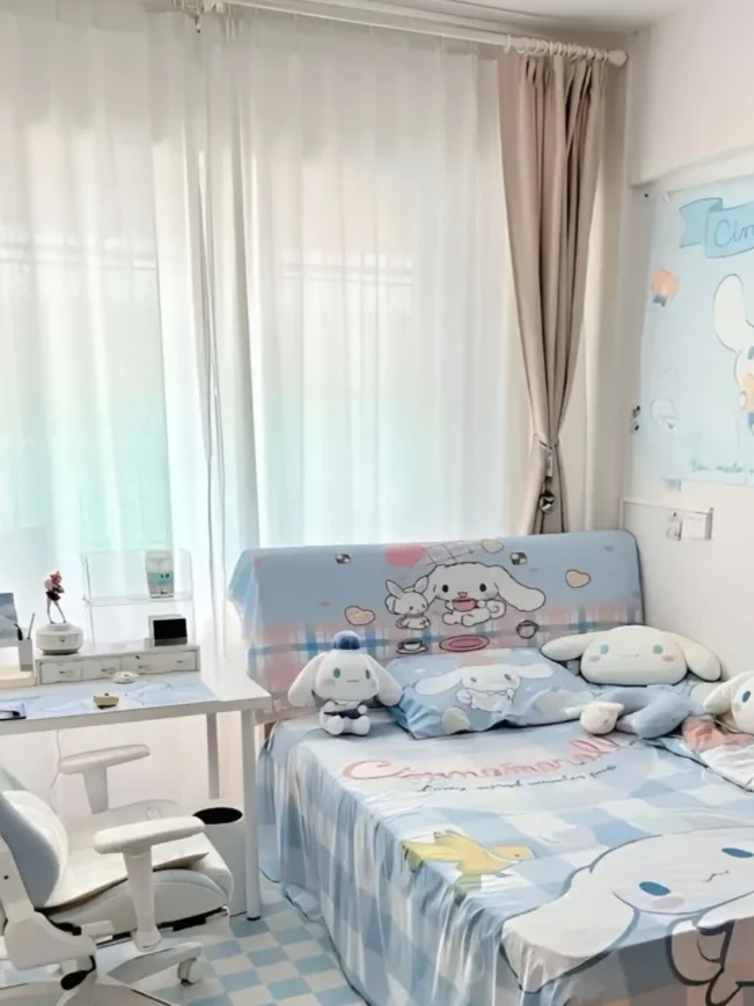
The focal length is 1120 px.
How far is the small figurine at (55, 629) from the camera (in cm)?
302.9
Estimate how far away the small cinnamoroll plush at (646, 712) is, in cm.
326.8
